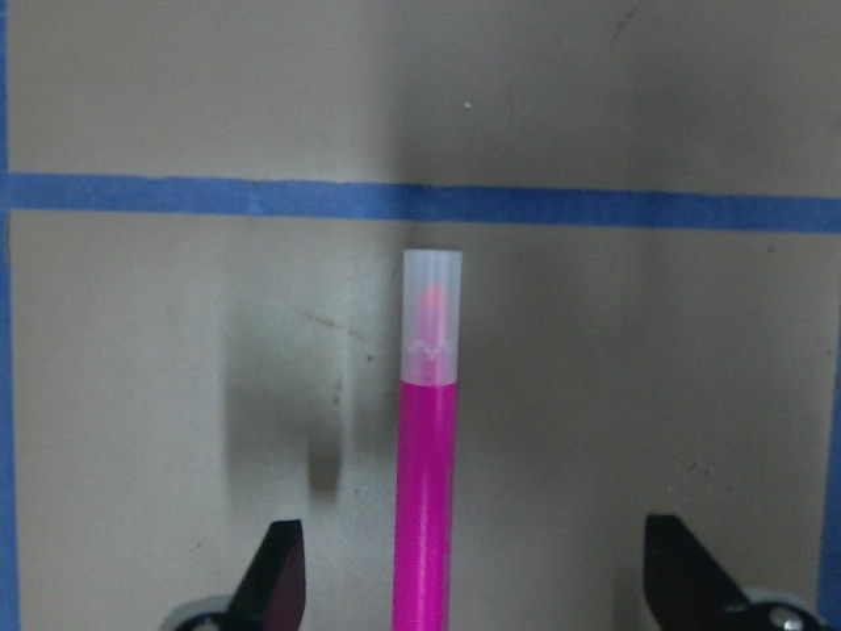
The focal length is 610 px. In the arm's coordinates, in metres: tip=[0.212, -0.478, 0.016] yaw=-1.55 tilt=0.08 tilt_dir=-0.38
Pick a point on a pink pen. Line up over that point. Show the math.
Pink pen: pixel (429, 485)
Spot straight below the gripper: (465, 513)
Gap right in the image ≈ -0.011 m
Gap up in the image ≈ 0.010 m
Image right, in the arm's axes = (cos(yaw), sin(yaw)) = (cos(-1.55), sin(-1.55)) = (0.021, -1.000)
Image up, in the arm's axes = (-sin(yaw), cos(yaw)) = (1.000, 0.021)
Move = gap right · image right + gap up · image up = -0.011 · (0.021, -1.000) + 0.010 · (1.000, 0.021) = (0.010, 0.011) m
New position = tip + move = (0.212, -0.478) + (0.010, 0.011) = (0.222, -0.467) m
Distance to move = √(0.010² + 0.011²) = 0.015 m
Lined up before the move (within 0.02 m)? 0.015 < 0.02, so yes
